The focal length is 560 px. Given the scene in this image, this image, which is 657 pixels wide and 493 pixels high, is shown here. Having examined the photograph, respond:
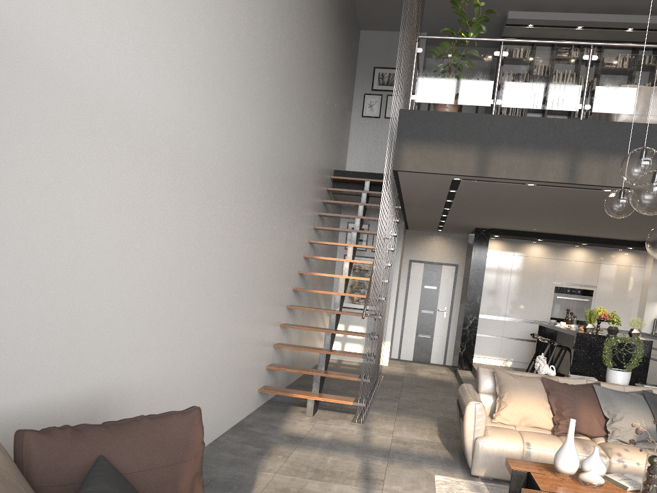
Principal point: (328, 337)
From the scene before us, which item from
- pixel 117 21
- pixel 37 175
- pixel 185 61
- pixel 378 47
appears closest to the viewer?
pixel 37 175

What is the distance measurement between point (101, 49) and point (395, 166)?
353 cm

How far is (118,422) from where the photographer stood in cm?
216

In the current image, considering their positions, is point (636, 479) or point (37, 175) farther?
point (636, 479)

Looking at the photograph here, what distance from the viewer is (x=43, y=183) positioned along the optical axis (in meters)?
2.34

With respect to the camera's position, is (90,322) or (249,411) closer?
(90,322)

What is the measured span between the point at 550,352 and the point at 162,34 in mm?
7834

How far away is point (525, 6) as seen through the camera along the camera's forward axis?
865 centimetres

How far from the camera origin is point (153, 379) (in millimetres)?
3567

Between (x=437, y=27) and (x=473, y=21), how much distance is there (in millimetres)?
4299

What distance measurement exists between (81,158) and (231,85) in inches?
81.5

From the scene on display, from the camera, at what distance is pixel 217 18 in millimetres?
3884

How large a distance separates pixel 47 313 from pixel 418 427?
437 cm

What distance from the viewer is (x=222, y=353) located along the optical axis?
4.81m

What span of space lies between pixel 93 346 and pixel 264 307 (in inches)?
124

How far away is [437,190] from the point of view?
21.6ft

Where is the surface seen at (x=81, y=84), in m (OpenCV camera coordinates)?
(-1.10, -1.13, 2.51)

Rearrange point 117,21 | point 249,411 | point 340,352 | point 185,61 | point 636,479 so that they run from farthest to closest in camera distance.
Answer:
point 340,352
point 249,411
point 636,479
point 185,61
point 117,21

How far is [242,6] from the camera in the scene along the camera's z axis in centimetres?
432

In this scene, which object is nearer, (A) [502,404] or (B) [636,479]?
(B) [636,479]

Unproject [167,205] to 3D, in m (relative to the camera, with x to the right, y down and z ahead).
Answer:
(-1.00, -0.82, 3.47)

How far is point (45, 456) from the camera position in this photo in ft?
6.14

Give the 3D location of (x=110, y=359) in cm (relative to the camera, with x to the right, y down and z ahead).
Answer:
(-118, 11, 303)
